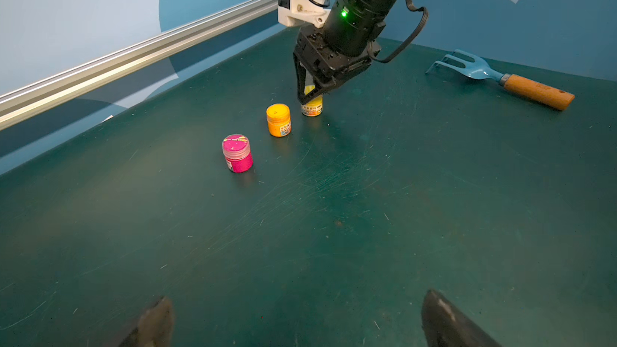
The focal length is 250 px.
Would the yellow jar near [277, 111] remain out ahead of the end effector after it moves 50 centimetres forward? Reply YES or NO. NO
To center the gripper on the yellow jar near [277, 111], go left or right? Left
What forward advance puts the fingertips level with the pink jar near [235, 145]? Approx. 20.6 centimetres
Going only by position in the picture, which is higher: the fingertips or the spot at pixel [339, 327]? The fingertips
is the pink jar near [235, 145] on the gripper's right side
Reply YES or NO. NO
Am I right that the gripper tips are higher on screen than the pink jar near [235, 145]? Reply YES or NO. NO
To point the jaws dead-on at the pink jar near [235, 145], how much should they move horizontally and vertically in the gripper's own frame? 6.9 centimetres left, then 3.4 centimetres down
